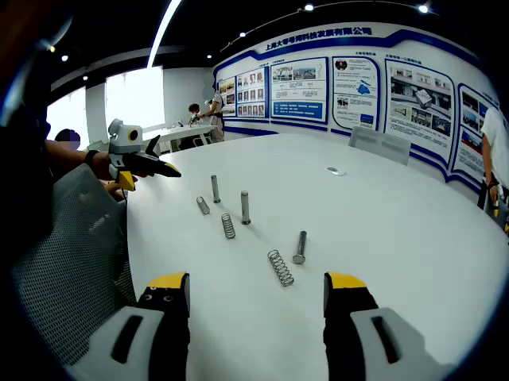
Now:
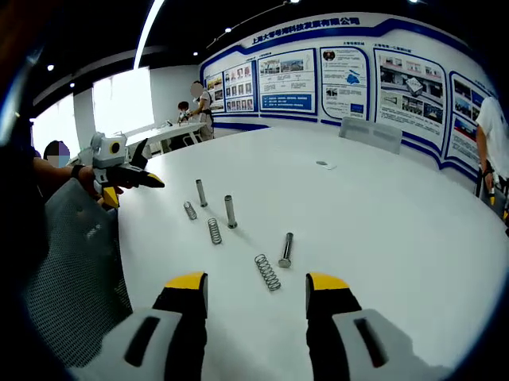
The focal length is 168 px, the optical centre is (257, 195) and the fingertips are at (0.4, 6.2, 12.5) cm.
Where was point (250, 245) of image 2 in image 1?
[264, 241]
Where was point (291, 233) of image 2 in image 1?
[304, 231]
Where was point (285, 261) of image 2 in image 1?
[299, 257]
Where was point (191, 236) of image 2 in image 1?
[203, 230]
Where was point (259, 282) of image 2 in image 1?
[272, 278]
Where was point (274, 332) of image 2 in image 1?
[287, 329]
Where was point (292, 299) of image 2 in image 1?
[305, 296]
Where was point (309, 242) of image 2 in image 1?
[322, 241]
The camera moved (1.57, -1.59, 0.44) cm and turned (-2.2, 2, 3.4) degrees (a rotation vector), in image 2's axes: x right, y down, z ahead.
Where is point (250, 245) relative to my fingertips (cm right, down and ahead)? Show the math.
Match in image 1: (264, 241)
Lens distortion: small
Corrected for the turn = (264, 241) rotated by (2.2, -2, -3.4) degrees = (261, 234)
Disparity in x = 261 - 250 = 11 px
Pixels from centre = 261 - 257 = 4 px
Depth = (focal length * move right - pixels from centre * move ahead) / disparity = (168 * 1.57 - 4 * 0.44) / 11 = (263.76 - 1.76) / 11 = 262 / 11 = 23.8 cm
Right of the camera ≈ -1.0 cm
Down from the camera ≈ 7.4 cm
From the fingertips = (right, down, depth) - fingertips = (-1.0, 7.4, 23.8) - (0.4, 6.2, 12.5) = (-1.4, 1.2, 11.3) cm
Between the fingers? no
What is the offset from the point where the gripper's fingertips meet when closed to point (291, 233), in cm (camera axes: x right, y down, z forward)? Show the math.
Match in image 1: (304, 231)
Lens distortion: too large to triangulate
Estimated depth ≈ 25.3 cm
Right of the camera ≈ 5.2 cm
Down from the camera ≈ 5.9 cm
From the fingertips = (right, down, depth) - fingertips = (5.2, 5.9, 25.3) - (0.4, 6.2, 12.5) = (4.8, -0.3, 12.8) cm
Between the fingers? no
